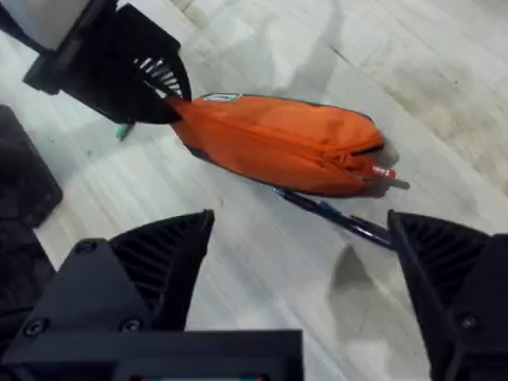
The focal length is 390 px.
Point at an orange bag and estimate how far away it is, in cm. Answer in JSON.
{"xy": [294, 143], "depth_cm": 33.1}
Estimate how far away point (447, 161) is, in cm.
37.1
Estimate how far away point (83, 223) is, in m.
0.51
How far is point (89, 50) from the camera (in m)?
0.29
